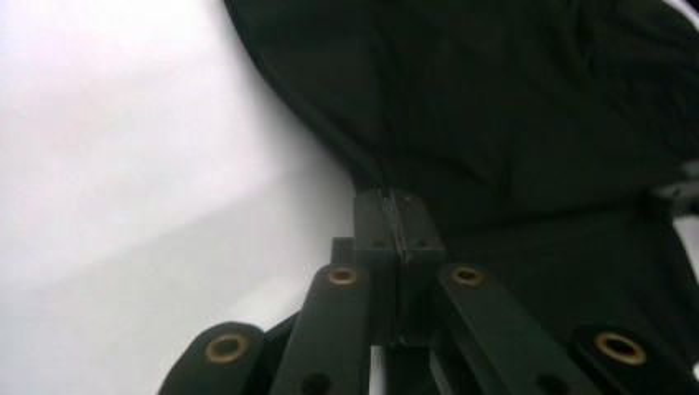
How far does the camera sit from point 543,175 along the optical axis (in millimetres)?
195

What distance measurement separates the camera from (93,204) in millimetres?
117

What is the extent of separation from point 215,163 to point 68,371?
0.251 feet

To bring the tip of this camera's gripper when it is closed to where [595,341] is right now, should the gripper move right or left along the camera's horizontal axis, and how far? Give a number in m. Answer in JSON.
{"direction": "right", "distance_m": 0.029}

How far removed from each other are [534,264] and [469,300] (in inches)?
5.13

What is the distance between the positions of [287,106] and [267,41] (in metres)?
0.035

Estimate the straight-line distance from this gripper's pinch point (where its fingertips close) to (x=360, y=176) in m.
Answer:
0.034

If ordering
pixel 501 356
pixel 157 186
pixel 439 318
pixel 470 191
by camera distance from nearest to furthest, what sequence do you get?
pixel 501 356
pixel 439 318
pixel 157 186
pixel 470 191

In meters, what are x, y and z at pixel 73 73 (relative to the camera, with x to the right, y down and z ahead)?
(-0.102, -0.046, 0.131)

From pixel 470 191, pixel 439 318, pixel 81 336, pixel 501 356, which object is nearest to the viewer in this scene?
pixel 501 356

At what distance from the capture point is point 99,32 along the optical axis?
141 mm

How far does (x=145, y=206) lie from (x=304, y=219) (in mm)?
55

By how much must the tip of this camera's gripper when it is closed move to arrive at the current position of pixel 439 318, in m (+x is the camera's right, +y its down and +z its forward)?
(0.009, 0.018, -0.040)

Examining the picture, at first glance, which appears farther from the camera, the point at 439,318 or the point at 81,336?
the point at 81,336

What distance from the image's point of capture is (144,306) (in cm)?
11.0

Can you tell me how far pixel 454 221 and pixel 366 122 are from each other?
6.0 cm

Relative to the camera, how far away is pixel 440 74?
7.67 inches

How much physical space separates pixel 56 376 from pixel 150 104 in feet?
0.307

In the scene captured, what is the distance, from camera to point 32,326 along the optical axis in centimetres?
10.0

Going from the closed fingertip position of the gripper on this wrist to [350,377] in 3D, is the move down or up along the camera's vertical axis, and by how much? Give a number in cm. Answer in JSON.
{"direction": "down", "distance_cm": 1.7}

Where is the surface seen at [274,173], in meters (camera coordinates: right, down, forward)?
(-0.030, -0.010, 0.143)

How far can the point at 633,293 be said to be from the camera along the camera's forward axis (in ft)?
0.613

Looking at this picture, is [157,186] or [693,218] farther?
[693,218]

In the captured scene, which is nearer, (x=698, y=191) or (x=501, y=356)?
(x=501, y=356)

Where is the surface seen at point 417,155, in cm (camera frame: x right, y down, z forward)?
(3.2, -2.0, 16.7)

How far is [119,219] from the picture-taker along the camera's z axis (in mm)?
117

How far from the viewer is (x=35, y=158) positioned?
11.6cm
